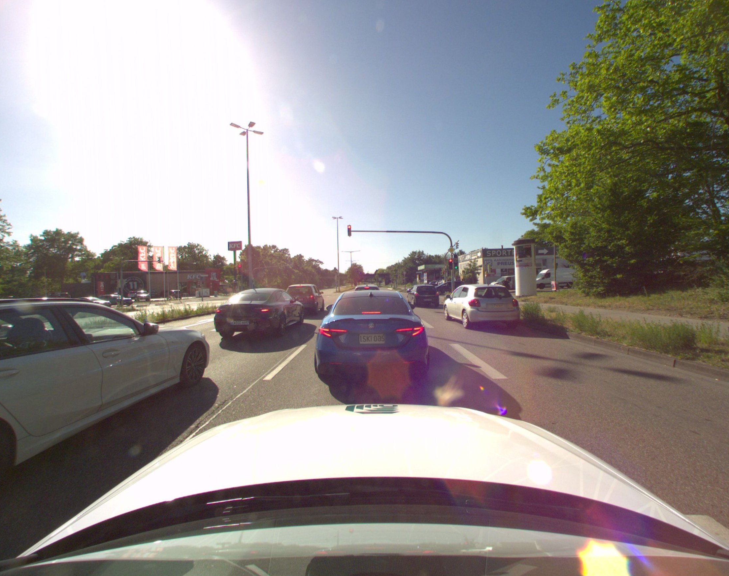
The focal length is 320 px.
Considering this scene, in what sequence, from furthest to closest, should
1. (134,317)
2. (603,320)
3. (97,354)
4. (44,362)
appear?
(603,320)
(134,317)
(97,354)
(44,362)

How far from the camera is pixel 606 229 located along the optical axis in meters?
13.8

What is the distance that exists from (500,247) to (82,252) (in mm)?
95391

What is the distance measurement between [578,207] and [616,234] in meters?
6.86

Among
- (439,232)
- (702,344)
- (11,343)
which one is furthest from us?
(439,232)

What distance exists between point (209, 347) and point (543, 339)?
26.2 feet

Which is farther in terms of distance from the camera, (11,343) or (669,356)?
(669,356)

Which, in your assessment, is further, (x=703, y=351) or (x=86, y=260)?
(x=86, y=260)

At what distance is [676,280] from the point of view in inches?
509

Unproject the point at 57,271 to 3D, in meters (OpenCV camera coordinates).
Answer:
(-71.11, -3.87, 74.80)

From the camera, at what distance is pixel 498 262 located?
2153 inches

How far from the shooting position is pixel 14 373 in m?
2.52

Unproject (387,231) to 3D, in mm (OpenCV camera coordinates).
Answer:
(1783, -4355, 24730)

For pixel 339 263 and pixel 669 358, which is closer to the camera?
pixel 669 358

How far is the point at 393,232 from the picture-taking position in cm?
2469

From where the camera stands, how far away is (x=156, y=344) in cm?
413

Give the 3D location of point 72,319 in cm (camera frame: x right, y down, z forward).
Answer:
(-281, 29, 311)

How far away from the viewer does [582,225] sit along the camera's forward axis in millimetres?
15705

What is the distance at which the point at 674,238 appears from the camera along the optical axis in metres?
13.3

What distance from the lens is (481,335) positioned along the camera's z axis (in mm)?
9317

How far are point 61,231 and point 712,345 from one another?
365ft

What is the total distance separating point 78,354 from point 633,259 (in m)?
17.0

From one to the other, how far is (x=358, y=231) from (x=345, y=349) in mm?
20773
